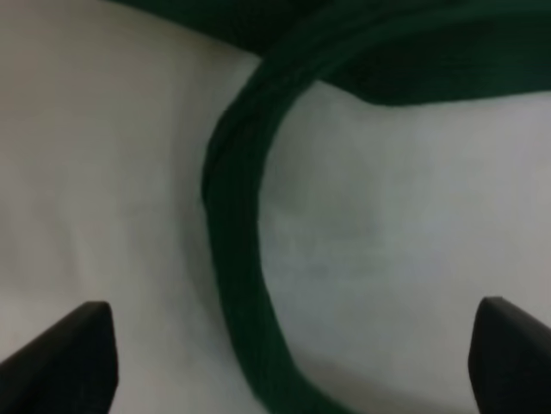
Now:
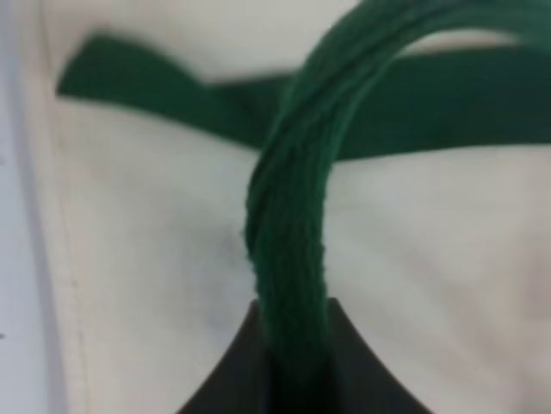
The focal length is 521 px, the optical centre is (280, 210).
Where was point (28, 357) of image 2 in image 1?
out of view
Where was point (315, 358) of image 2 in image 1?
on the gripper
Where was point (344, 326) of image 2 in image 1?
on the gripper
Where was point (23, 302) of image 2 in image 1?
out of view
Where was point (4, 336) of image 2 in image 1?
out of view
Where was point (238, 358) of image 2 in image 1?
on the gripper
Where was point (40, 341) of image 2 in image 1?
out of view
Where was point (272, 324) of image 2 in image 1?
on the gripper
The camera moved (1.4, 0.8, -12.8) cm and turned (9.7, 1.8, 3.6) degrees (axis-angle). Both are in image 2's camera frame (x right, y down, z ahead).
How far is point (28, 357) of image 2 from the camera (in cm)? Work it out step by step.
Match in image 1: out of view, so can't triangulate
Estimated depth ≈ 28.6 cm
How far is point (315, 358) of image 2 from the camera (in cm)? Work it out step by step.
Match in image 1: it moves with the camera, so can't triangulate
Estimated depth ≈ 10.2 cm
